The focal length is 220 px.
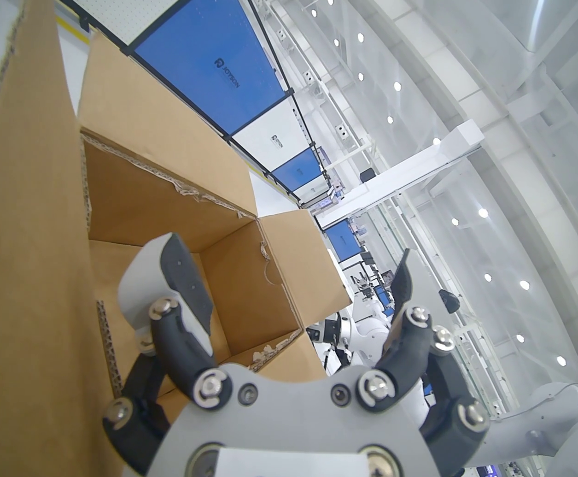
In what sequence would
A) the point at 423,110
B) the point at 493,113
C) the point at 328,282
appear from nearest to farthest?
the point at 328,282 → the point at 493,113 → the point at 423,110

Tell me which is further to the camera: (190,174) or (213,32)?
(213,32)

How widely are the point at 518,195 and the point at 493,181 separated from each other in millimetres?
549

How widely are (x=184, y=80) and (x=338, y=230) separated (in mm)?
4757

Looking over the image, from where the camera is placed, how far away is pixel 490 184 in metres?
4.267

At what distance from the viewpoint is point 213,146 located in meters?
0.362

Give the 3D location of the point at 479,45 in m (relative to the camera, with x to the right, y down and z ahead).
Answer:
(3.615, -3.679, 3.631)

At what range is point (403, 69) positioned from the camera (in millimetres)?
4769

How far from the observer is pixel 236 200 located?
0.387 meters

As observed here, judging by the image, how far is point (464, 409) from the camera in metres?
0.059

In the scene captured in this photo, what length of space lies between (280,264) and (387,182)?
5.457m

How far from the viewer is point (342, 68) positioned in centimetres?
659.7

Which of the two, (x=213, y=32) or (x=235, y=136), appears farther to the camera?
(x=235, y=136)

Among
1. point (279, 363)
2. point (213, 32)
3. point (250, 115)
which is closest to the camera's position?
point (279, 363)

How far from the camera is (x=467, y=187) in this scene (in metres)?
4.939

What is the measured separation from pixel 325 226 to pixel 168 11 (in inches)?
200.19

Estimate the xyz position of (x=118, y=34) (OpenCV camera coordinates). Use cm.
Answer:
(-133.0, -157.4, 157.5)

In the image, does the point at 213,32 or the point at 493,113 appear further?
the point at 493,113

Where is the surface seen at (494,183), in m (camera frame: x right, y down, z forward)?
(4.234, -1.134, 4.213)

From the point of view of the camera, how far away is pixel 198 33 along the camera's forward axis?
5.812 feet

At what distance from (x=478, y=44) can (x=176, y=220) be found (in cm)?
621.9

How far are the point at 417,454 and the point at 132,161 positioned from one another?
28.5 cm

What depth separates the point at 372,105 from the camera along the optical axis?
6.285m
